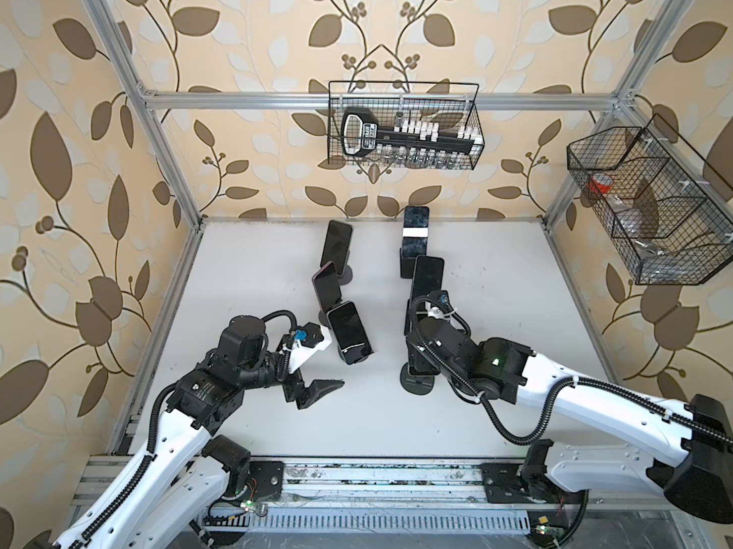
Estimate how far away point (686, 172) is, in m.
0.727
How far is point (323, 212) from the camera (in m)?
1.249
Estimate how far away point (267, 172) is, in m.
1.121
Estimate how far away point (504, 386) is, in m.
0.507
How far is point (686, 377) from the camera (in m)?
0.765
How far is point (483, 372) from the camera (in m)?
0.523
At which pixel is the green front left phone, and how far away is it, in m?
(350, 334), 0.872 m
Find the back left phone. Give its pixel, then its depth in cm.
(338, 238), 101.4 cm
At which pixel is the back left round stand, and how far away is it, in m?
(345, 277), 1.075 m
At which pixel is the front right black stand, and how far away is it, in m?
(414, 384), 0.841 m
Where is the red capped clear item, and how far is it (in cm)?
(600, 183), 89.4 cm
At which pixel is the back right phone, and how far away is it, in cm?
(416, 219), 103.3 cm
